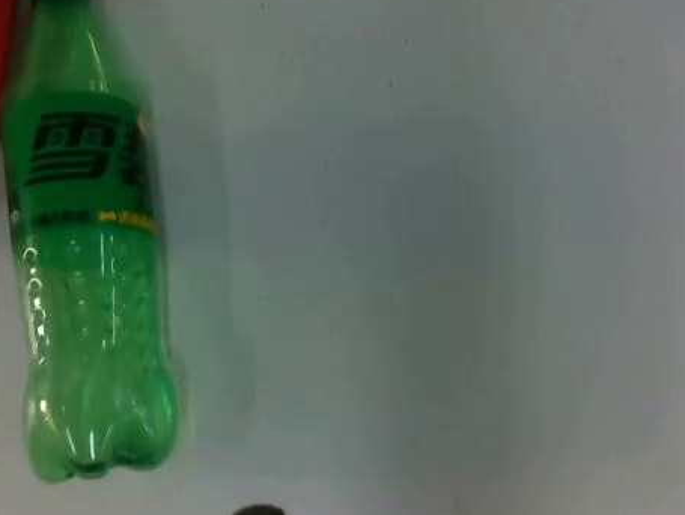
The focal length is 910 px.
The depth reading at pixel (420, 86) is 451 millimetres.
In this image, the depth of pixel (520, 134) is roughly 442 millimetres.
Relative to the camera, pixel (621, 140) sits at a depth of 439 millimetres.
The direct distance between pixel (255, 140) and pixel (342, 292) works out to 87 millimetres.
